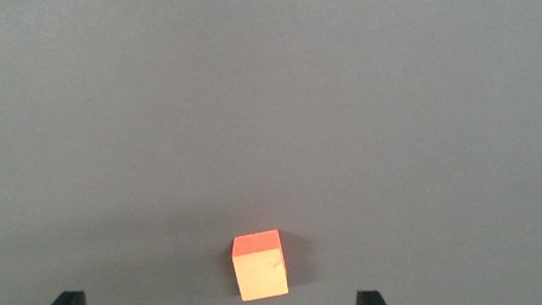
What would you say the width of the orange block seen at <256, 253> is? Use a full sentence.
The true width of the orange block seen at <256, 253> is 6.2 cm.
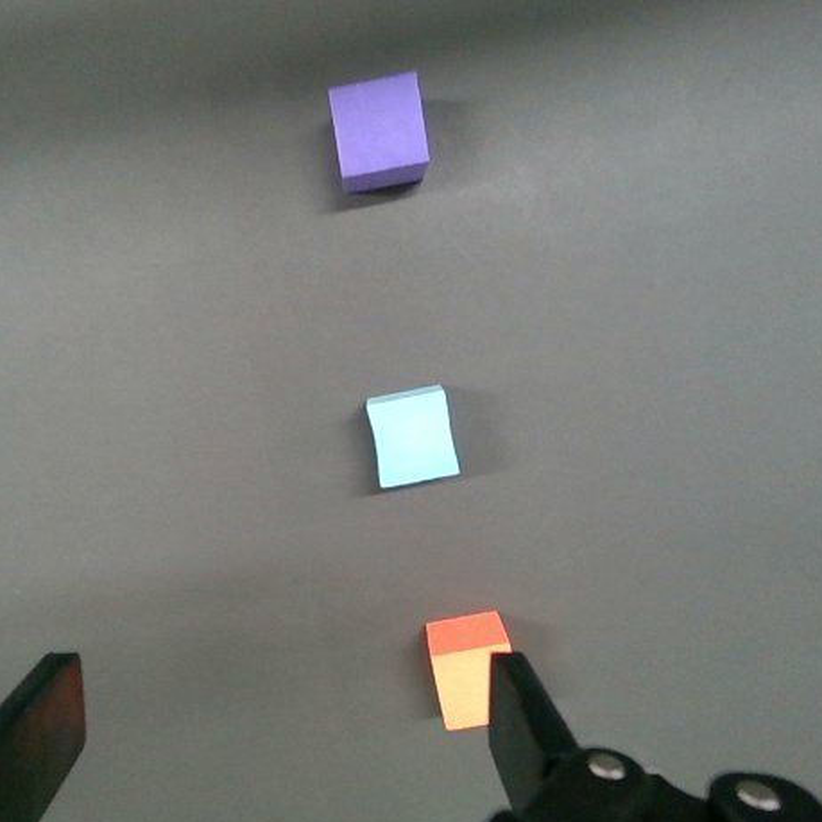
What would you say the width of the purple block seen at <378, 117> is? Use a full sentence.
The true width of the purple block seen at <378, 117> is 6.0 cm.
